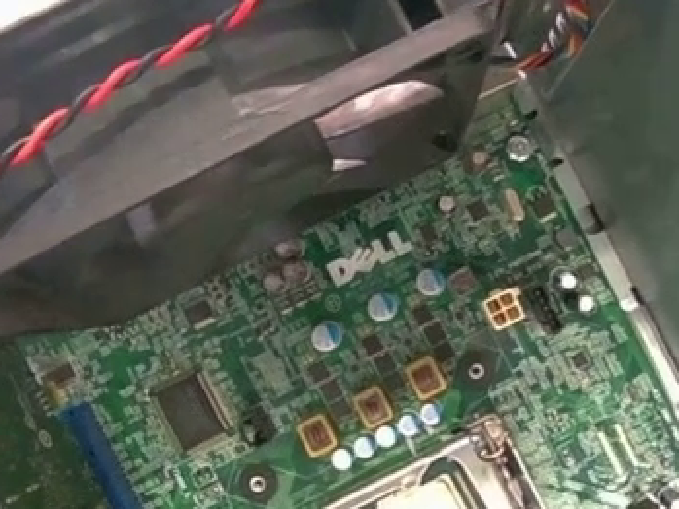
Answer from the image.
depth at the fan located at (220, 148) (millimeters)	99
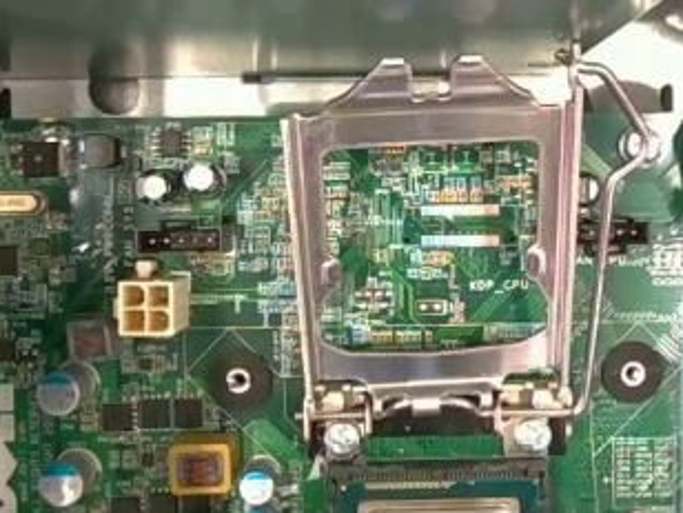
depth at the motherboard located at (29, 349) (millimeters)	170
